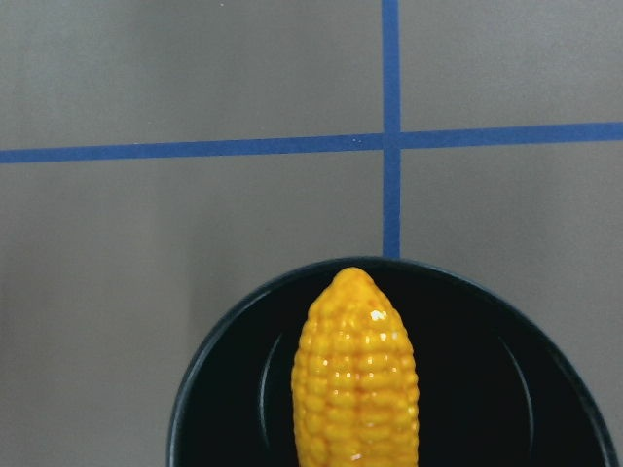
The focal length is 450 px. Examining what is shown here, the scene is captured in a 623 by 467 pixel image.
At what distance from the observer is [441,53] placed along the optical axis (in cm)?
26.5

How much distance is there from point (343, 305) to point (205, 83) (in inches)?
7.68

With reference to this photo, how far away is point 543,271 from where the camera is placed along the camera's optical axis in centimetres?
24.5

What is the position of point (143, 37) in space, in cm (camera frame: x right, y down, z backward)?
(-11.7, -13.6, -31.3)

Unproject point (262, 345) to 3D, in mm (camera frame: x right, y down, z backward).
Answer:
(-28, 65, -257)

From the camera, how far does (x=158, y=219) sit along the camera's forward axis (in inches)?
11.84

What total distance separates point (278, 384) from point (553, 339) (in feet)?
0.51

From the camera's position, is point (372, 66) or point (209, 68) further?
point (209, 68)

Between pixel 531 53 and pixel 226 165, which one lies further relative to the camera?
pixel 226 165

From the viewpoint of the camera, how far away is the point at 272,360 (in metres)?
0.26

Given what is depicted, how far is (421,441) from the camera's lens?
24.8 centimetres

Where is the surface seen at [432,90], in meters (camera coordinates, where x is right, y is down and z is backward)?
(0.071, -0.083, -0.265)

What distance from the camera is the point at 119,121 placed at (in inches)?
12.32

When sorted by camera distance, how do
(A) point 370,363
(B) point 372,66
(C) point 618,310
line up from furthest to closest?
(B) point 372,66
(C) point 618,310
(A) point 370,363

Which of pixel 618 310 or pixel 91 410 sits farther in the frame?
pixel 91 410

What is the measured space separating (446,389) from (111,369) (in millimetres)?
215

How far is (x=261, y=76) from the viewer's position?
0.29 metres

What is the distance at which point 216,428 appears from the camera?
23.6 cm

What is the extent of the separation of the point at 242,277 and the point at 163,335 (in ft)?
0.22

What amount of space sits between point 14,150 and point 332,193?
243 millimetres

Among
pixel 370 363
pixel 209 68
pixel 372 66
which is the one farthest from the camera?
pixel 209 68

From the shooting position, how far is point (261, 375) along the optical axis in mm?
263

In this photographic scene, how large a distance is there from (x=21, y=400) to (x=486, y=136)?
35.5 cm
